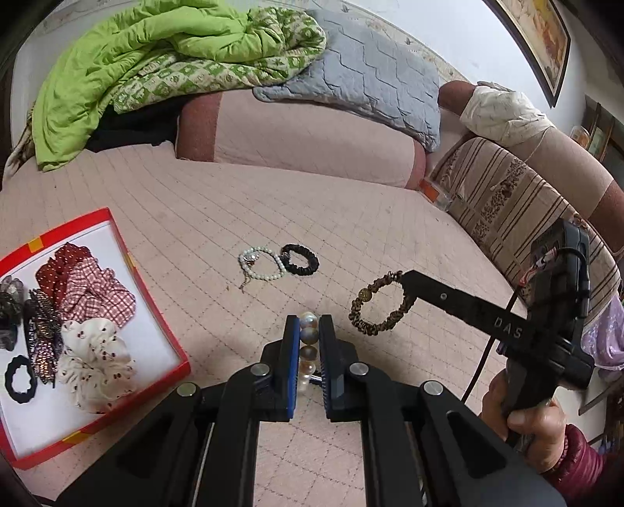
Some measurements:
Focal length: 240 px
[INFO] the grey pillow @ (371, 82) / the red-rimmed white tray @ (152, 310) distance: 73 cm.
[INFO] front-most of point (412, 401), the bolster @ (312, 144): Point (412, 401).
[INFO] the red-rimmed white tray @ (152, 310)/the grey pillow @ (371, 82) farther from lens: The grey pillow.
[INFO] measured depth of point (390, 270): 40 cm.
